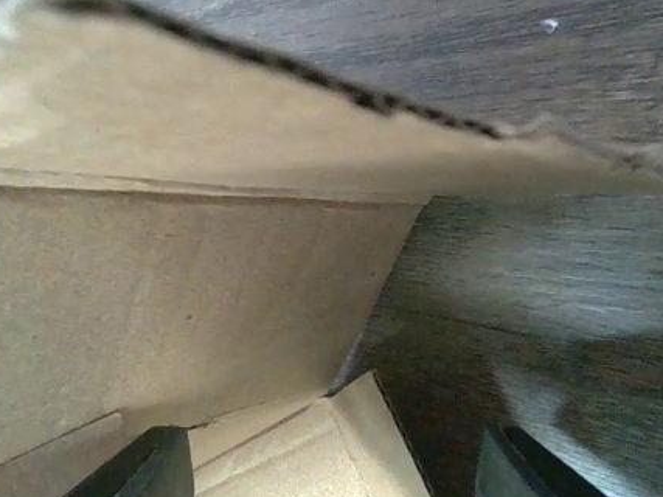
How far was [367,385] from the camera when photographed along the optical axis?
13.0 cm

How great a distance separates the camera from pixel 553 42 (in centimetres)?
9.8

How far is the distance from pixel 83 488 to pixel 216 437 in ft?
0.156

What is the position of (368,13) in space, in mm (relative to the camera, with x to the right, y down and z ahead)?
(8, -48, 123)

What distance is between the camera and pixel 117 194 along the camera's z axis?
0.233ft

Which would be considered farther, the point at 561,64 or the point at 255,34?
the point at 255,34

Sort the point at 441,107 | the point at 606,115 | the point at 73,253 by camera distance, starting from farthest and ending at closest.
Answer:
1. the point at 441,107
2. the point at 606,115
3. the point at 73,253

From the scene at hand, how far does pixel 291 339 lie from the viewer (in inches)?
4.45

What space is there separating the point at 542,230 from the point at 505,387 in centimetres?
3.0

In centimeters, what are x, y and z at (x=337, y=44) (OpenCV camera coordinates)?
(0.1, -4.4, 12.9)

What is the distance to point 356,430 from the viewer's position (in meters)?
0.129

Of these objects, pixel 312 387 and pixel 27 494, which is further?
pixel 312 387

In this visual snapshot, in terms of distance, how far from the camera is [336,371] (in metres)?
0.135

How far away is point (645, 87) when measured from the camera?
90mm

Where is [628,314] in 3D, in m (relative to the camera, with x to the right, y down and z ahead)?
(0.047, 0.010, 0.096)

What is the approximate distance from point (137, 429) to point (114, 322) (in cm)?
2.7

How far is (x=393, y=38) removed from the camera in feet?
0.391

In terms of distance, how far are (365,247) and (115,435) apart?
2.09 inches

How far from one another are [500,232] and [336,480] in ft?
0.209

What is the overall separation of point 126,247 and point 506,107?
68 millimetres

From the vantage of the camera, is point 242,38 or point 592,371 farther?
point 242,38

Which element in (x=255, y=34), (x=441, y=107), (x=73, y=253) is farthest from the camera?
(x=255, y=34)

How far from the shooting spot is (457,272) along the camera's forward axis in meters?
0.116
